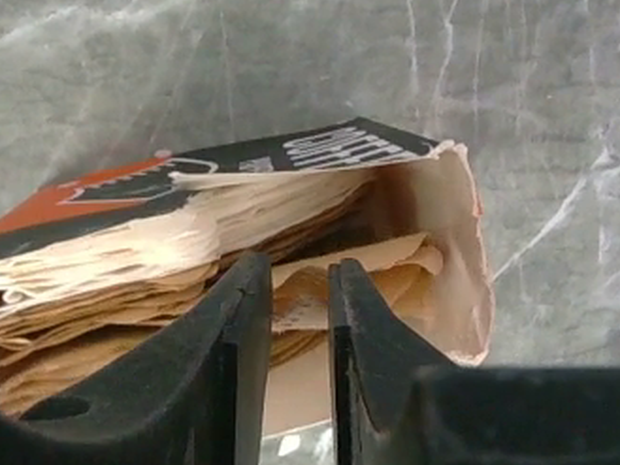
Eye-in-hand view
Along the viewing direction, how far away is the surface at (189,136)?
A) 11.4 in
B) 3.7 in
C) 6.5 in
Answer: A
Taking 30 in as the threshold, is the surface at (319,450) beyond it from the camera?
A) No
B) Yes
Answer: A
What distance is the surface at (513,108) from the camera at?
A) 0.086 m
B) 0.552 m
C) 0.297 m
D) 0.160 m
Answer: C
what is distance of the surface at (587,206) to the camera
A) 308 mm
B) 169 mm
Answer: A
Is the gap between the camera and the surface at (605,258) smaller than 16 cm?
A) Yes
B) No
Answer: B
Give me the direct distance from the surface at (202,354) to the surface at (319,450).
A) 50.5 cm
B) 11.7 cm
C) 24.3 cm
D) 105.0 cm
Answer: C
